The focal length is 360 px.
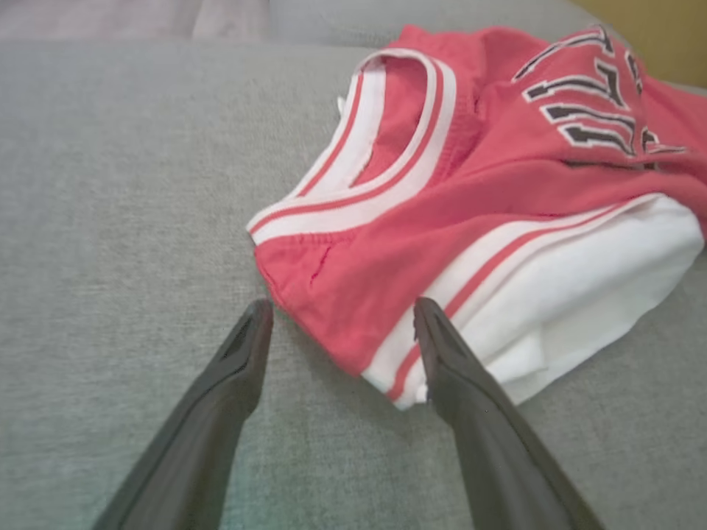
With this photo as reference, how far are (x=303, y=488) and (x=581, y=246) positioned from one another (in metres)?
0.123

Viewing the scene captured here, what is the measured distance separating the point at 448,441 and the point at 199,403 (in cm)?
7.8

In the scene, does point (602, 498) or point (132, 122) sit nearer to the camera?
point (602, 498)

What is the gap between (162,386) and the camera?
106mm

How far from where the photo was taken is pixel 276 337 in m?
0.121

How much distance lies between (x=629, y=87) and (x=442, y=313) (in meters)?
0.188

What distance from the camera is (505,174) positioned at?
0.139 m

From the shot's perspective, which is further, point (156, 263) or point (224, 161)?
point (224, 161)

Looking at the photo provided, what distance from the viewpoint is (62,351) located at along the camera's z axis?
107mm

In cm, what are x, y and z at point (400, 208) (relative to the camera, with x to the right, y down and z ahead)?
(1.7, -2.0, 13.0)

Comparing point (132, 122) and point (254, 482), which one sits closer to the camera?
point (254, 482)

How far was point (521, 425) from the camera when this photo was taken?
0.065 meters

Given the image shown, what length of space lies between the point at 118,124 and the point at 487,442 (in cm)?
21.5

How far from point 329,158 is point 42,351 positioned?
0.450 feet

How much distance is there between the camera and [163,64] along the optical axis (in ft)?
0.772

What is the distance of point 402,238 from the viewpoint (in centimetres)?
12.2

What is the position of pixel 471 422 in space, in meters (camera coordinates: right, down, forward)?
(0.023, 0.031, 0.070)

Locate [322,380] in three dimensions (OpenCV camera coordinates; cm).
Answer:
(-1.0, 3.7, 11.5)

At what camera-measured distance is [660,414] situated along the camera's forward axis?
0.127 m

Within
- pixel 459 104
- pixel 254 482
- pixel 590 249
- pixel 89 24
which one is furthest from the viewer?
pixel 89 24

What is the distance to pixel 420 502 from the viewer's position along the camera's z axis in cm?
10.0

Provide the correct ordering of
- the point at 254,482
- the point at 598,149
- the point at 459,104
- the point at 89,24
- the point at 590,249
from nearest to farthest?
the point at 254,482
the point at 590,249
the point at 598,149
the point at 459,104
the point at 89,24
